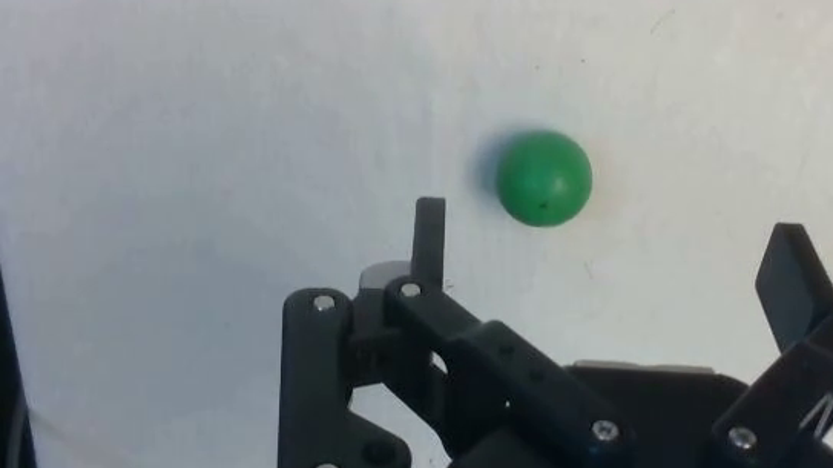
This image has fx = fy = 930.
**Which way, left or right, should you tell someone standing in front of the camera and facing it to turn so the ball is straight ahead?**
Left

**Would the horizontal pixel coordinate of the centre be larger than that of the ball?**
No

